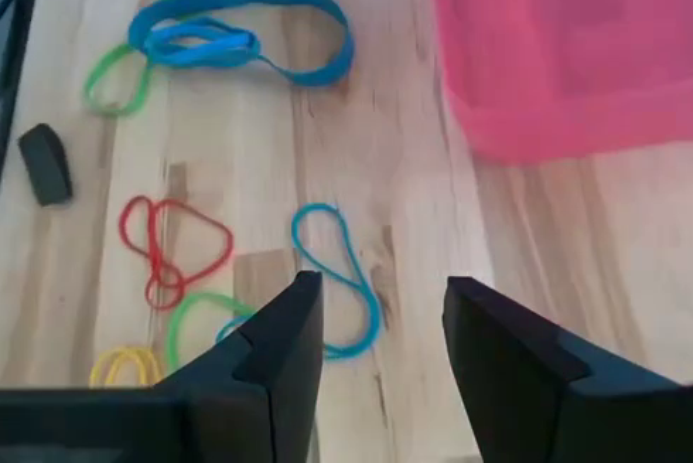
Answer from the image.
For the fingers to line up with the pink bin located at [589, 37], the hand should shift 11 centimeters to the right.
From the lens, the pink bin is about 23 centimeters away.
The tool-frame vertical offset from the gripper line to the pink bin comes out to 6 centimeters up.
